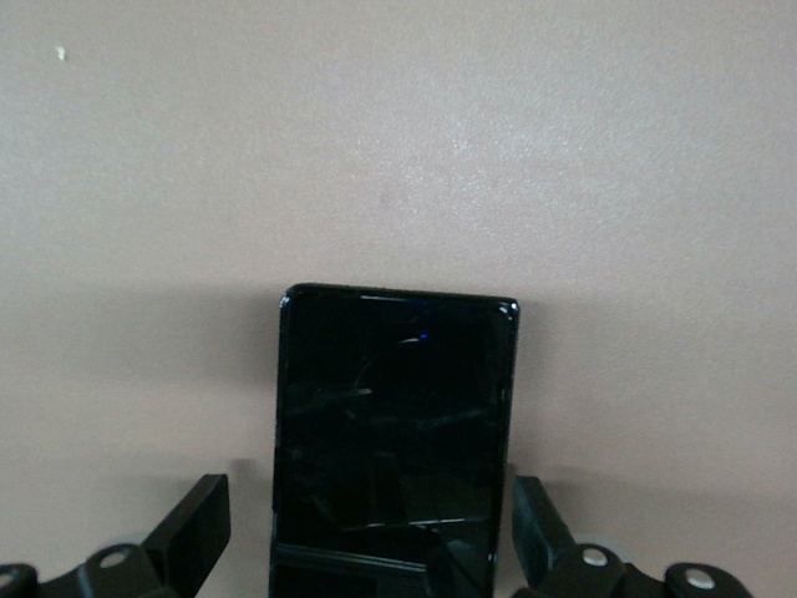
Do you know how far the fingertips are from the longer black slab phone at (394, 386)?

4.5 centimetres

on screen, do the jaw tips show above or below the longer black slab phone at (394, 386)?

below

